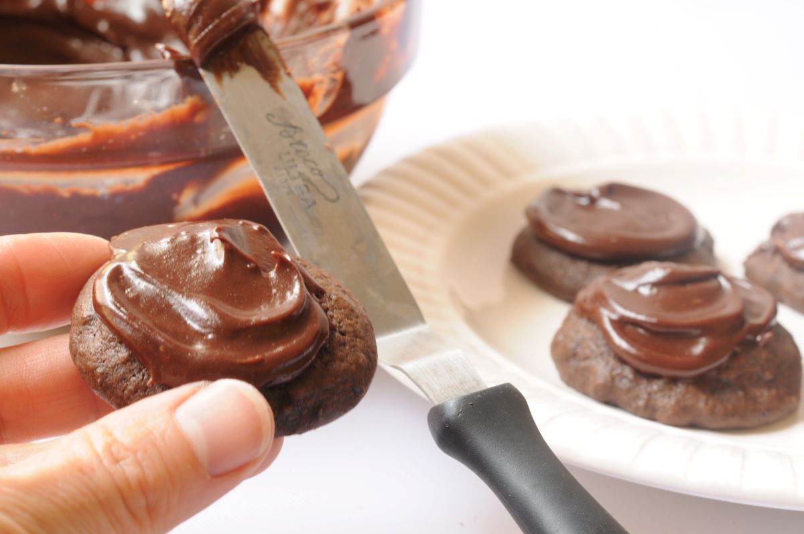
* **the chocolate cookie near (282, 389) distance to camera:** 9 in
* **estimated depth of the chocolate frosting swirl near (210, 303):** 8 in
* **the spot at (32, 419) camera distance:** 10 in
